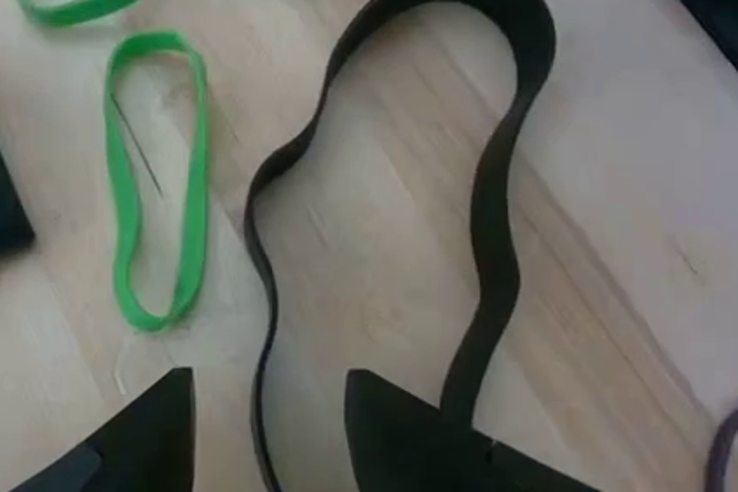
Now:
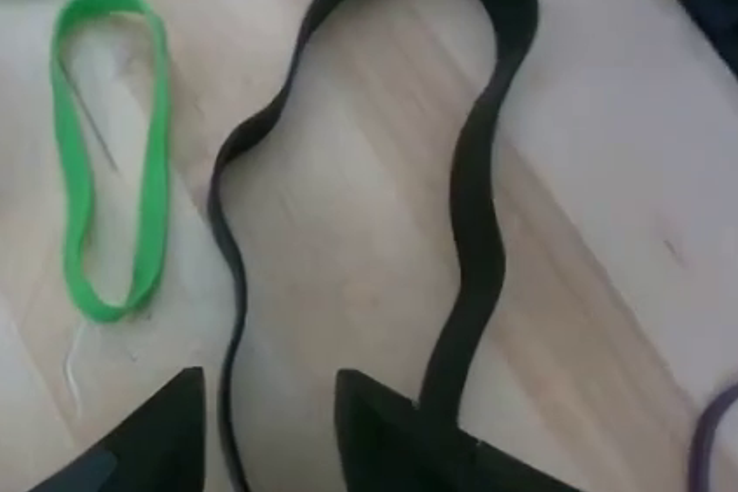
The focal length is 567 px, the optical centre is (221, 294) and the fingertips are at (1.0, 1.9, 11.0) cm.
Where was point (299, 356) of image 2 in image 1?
[326, 365]
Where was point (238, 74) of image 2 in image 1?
[272, 105]
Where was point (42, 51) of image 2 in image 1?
[97, 88]
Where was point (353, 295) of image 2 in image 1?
[376, 309]
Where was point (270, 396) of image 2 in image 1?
[299, 401]
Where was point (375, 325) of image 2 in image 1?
[397, 337]
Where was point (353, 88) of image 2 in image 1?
[379, 116]
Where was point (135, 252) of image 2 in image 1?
[177, 268]
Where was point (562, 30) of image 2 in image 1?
[580, 59]
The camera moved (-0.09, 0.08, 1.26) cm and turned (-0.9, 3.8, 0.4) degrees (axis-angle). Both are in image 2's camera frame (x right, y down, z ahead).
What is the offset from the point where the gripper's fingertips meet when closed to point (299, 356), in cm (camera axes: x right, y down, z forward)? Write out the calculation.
In image 1: (326, 365)
Lens distortion: small
With the camera's turn undone = (326, 365) rotated by (0.9, -3.8, -0.4) degrees = (288, 355)
Shift in x = 288 - 299 = -11 px
Pixels from centre = 288 - 221 = 67 px
Depth = (focal length * move right - pixels from centre * move ahead) / shift = (567 * (-0.09) - 67 * 1.26) / (-11) = (-51.03 - 84.42) / (-11) = -135.45 / (-11) = 12.3 cm
Right of the camera = (x - centre x) * depth / focal length = (299 - 221) * 12.3 / 567 = 1.7 cm
Down from the camera = (y - centre y) * depth / focal length = (356 - 294) * 12.3 / 567 = 1.3 cm
Offset = (right, down, depth) - fingertips = (1.7, 1.3, 12.3) - (1.0, 1.9, 11.0) = (0.7, -0.6, 1.3) cm
Would closing now pinch that exact spot? maybe
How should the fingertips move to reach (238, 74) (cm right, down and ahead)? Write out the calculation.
In image 1: (272, 105)
Lens distortion: small
With the camera's turn undone = (272, 105) rotated by (0.9, -3.8, -0.4) degrees = (233, 96)
Shift in y = 96 - 74 = 22 px
Pixels from centre = 96 - 294 = -198 px
Depth = (focal length * move down - pixels from centre * move ahead) / shift = (567 * 0.08 - (-198) * 1.26) / 22 = (45.36 - (-249.48)) / 22 = 294.84 / 22 = 13.4 cm
Right of the camera = (x - centre x) * depth / focal length = (238 - 221) * 13.4 / 567 = 0.4 cm
Down from the camera = (y - centre y) * depth / focal length = (74 - 294) * 13.4 / 567 = -5.2 cm
Offset = (right, down, depth) - fingertips = (0.4, -5.2, 13.4) - (1.0, 1.9, 11.0) = (-0.6, -7.1, 2.4) cm
Would closing now pinch that exact spot? no
